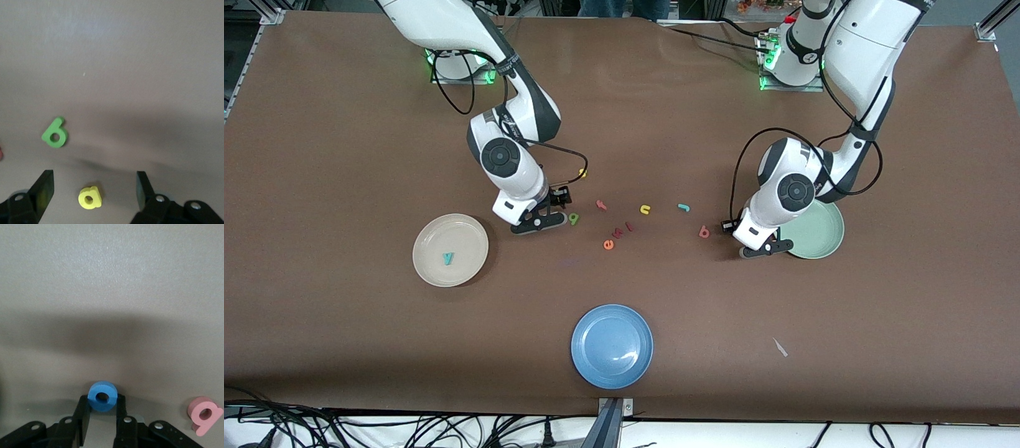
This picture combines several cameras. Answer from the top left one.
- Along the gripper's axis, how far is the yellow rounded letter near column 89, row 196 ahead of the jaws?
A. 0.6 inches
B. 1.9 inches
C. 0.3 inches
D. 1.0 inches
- B
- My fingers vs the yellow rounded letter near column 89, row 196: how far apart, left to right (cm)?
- 1.1 centimetres to the left
